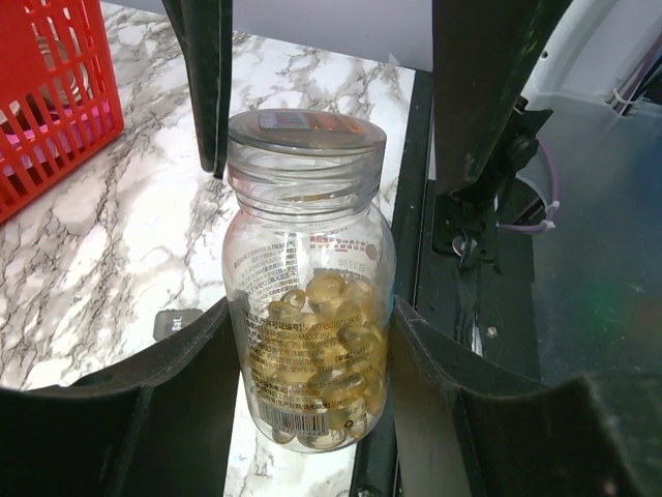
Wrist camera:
### Give the depth of pixel [377, 231] relative to the camera. Use mm. No need to be exact. Just the number.
111

### What distance is pixel [319, 152] from the camera at in mm? No need to be exact. Just the number.
85

### What's the camera depth reading for pixel [244, 274] in mm? No need to be exact. Just the number.
105

